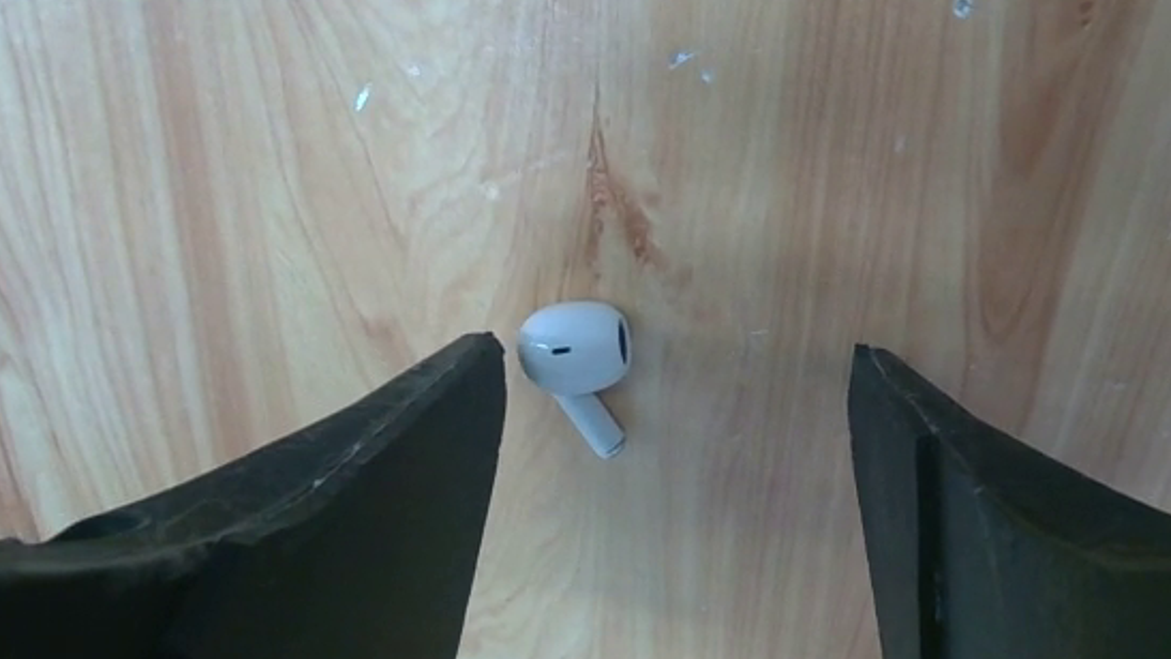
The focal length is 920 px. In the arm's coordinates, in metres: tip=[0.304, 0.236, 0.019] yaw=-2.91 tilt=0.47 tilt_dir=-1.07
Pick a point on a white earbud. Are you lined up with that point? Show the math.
White earbud: at (574, 334)
Going straight down, the gripper lands at: (678, 343)
Offset right in the picture ≈ -0.015 m
Offset up in the picture ≈ 0.006 m
Picture right, in the arm's axes = (cos(yaw), sin(yaw)) = (cos(-2.91), sin(-2.91)) = (-0.973, -0.230)
Picture up, in the arm's axes = (-sin(yaw), cos(yaw)) = (0.230, -0.973)
Move = offset right · picture right + offset up · picture up = -0.015 · (-0.973, -0.230) + 0.006 · (0.230, -0.973) = (0.016, -0.002) m
Goal = tip + move = (0.304, 0.236) + (0.016, -0.002) = (0.320, 0.234) m
Distance to move = √(0.016² + (-0.002)²) = 0.016 m
Lined up (within 0.02 m)? 0.016 < 0.02, so yes
